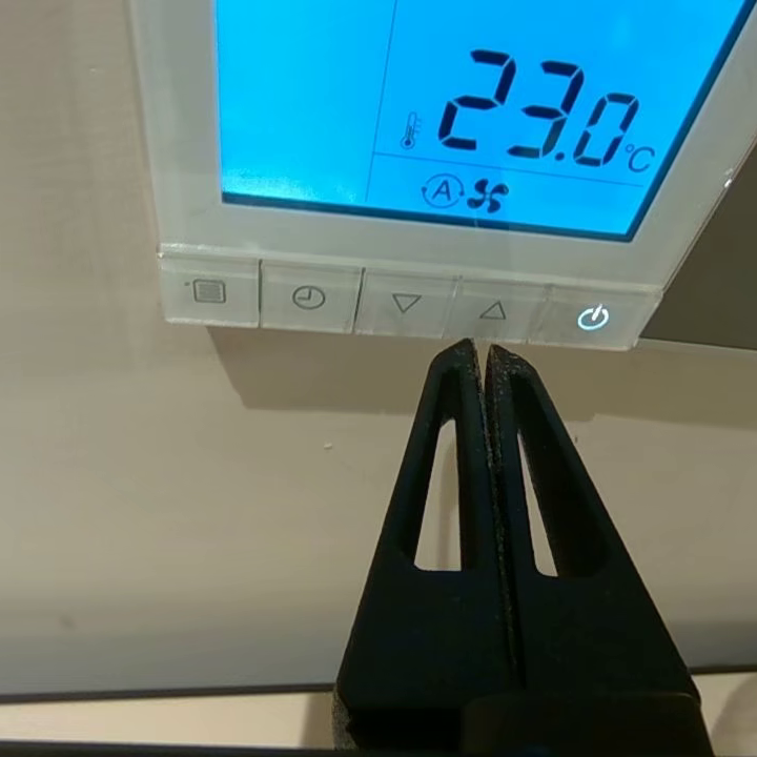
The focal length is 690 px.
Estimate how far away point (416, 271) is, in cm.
11.3
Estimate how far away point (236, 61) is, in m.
0.085
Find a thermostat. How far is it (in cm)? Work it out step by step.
Pixel: (195, 225)
Edges: (152, 175), (735, 175)
Size in the image = 735 - 152 = 583 px
True size: about 8.6 cm
Depth = focal length * true size / size in the image = 690 * 8.6 / 583 = 10.2 cm
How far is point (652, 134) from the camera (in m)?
0.098
